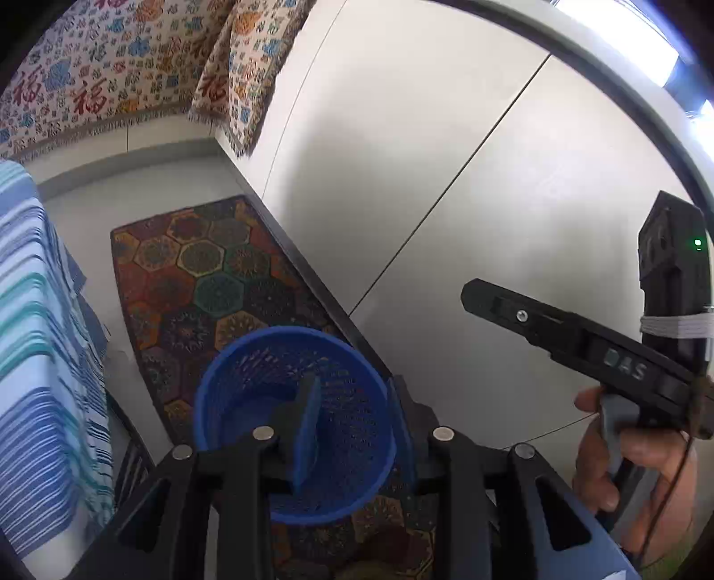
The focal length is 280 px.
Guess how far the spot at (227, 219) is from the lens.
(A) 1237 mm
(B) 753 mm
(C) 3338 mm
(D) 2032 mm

(B)

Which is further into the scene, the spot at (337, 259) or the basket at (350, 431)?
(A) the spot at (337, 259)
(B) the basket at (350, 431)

(A)

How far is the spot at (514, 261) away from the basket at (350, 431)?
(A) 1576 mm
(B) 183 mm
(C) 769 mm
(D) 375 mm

(D)

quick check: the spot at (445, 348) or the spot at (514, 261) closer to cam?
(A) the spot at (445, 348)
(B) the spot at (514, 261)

(B)

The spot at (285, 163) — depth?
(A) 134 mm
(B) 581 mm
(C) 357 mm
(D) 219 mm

(B)

